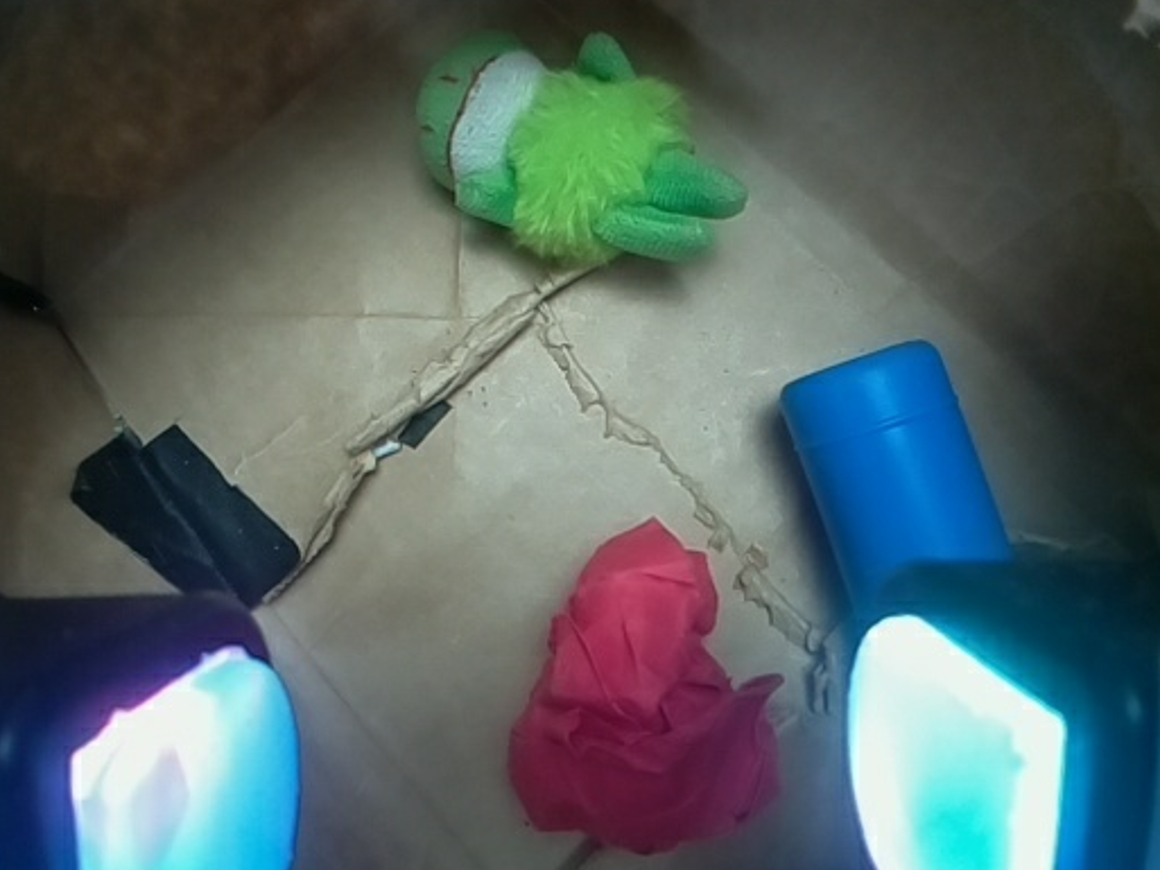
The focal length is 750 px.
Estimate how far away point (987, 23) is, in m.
0.14
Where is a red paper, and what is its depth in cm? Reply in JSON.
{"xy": [638, 703], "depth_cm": 12.4}
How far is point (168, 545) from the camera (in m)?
0.17
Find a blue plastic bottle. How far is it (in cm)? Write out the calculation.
Location: (892, 468)
Endpoints: (814, 500), (973, 443)
Span in pixels = √((973 - 814)² + (500 - 443)²) = 169 px
Actual span ≈ 3.2 cm
Distance from the camera = focal length × actual span / span in pixels = 750 × 3.2 / 169 = 14.2 cm
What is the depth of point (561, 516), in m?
0.17
